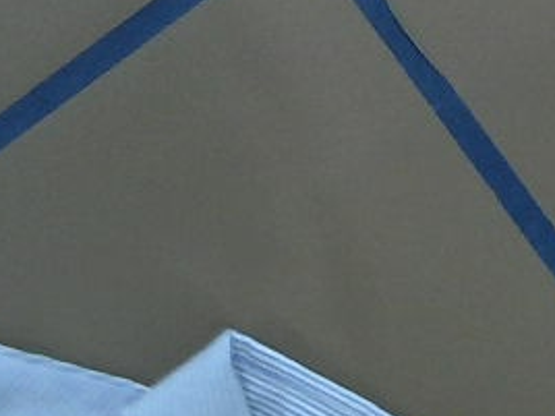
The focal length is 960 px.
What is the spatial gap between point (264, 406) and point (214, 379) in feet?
0.061

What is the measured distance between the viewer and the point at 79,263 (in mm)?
320

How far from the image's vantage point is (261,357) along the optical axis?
0.320 metres

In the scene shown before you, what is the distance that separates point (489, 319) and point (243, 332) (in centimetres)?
8.1

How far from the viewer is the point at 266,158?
31.4 centimetres

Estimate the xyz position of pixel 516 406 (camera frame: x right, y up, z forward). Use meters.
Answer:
(0.079, -0.065, 0.320)

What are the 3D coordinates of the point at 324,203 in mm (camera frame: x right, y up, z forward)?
(15, 1, 315)

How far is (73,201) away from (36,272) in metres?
0.026

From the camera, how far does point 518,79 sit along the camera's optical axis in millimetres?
309

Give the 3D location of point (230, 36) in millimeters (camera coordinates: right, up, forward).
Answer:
(-15, 56, 311)

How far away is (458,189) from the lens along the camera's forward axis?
313mm

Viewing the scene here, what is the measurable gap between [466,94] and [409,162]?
0.029 meters

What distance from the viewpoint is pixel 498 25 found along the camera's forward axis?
1.008ft

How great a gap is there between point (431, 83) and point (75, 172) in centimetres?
12.0

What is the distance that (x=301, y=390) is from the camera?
12.62 inches

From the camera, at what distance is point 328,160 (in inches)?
12.35

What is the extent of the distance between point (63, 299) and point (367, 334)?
0.100m

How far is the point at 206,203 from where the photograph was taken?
31.6cm
